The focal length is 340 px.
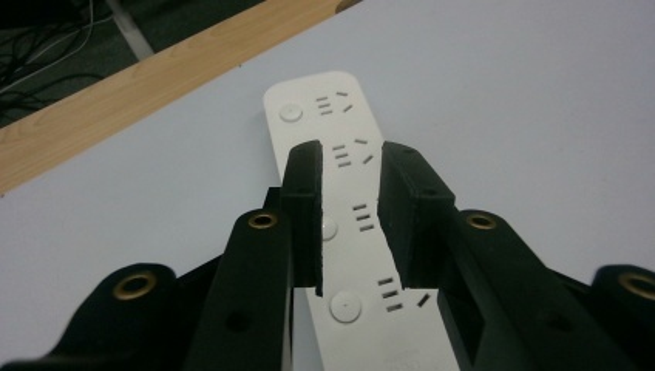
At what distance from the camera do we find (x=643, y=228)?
202mm

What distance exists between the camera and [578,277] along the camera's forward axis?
0.619ft

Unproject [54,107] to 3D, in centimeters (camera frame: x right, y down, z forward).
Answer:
(-25.5, -7.3, 31.2)

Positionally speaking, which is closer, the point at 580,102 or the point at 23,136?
the point at 580,102

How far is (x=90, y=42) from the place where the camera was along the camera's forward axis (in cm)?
146.9

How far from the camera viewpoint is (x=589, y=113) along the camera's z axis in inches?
9.79

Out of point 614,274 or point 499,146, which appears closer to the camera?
point 614,274

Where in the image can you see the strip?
[309,101]

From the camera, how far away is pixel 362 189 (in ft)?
0.626

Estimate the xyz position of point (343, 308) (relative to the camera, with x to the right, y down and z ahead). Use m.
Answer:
(0.008, 0.058, 0.157)

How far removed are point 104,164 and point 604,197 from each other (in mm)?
349

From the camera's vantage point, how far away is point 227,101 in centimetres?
27.5

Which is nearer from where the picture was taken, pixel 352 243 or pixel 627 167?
pixel 352 243

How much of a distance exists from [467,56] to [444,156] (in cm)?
11.4

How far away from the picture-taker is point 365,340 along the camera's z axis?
0.150 m

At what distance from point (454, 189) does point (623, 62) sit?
19.6cm

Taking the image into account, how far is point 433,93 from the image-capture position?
0.269 m

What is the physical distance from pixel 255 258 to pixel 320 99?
0.177m
